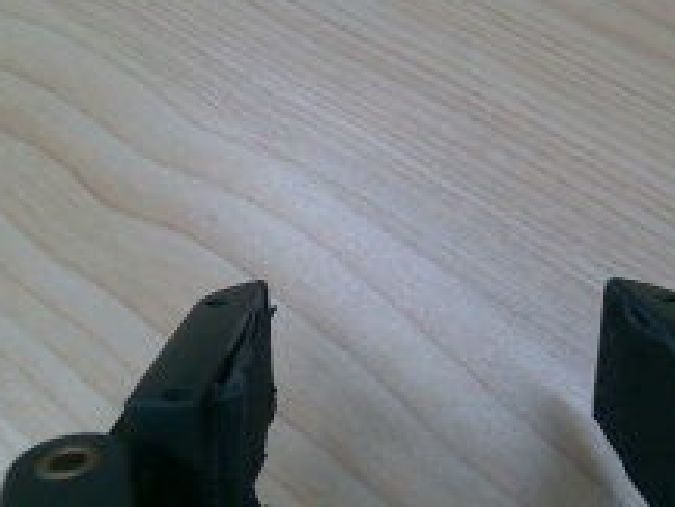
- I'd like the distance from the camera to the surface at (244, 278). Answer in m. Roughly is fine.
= 0.14
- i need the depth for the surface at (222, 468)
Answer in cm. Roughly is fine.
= 7
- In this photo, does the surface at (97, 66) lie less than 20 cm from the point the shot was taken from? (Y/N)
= Y
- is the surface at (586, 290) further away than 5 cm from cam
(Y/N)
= Y
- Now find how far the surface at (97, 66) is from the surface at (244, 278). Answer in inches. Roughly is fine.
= 3
